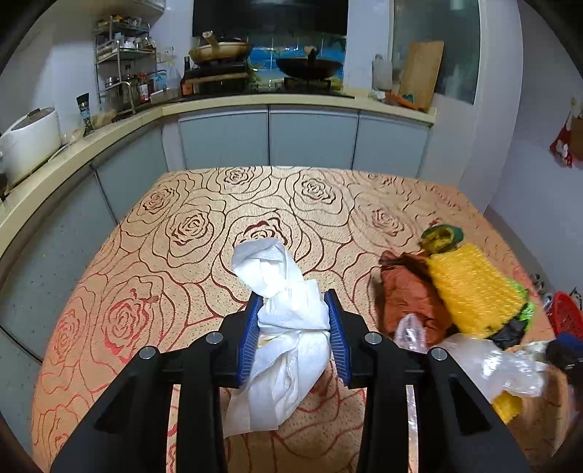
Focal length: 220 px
What is the depth value of the crumpled white tissue at column 284, row 327 (inches)? Number only.
Answer:
3.7
Between the rose-patterned tablecloth at column 182, row 233 and the surface at column 332, row 147, which is nearer the lens?
Answer:
rose-patterned tablecloth at column 182, row 233
Depth check: which is nearer the camera, the surface at column 335, row 343 or the surface at column 188, row 343?
Answer:
surface at column 335, row 343
whats closer to the camera the surface at column 263, row 123 or the surface at column 470, row 226
Answer:
surface at column 470, row 226
Find the real distance, not the image one, between the rose-patterned tablecloth at column 182, row 233 and the surface at column 188, row 343. Use inches. Number only.
Answer:
6.0
Depth to the surface at column 377, row 188, please. Use inches. Number only.
Answer:
14.3
What's the distance between the surface at column 263, row 123 and the crumpled white tissue at column 284, row 327 (inches)? Number only.
Answer:
33.4
